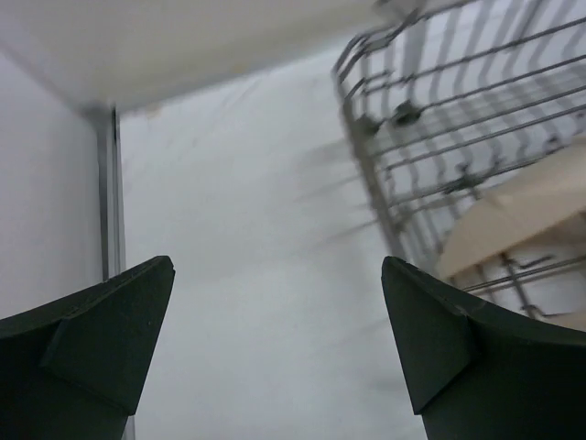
**I want to know how far the point at column 338, row 264 is from the camera. I need it in m. A rough figure will do. Just the number.**
0.41

**How far away does the point at column 305, row 169 sit from the point where this was shot? I need it in m. A rough figure will do. Just the number.**
0.45

**need distance the point at column 305, row 169 to the point at column 179, row 71
I need it in m. A rough figure will do. Just the number.**
0.26

**Give me the depth of the point at column 542, row 213. I need it in m. A rough figure will do. Just the number.**
0.27

**Give me the range from the camera to the point at column 86, row 223. I need it in m. A rough figure will do. Just the number.**
0.52

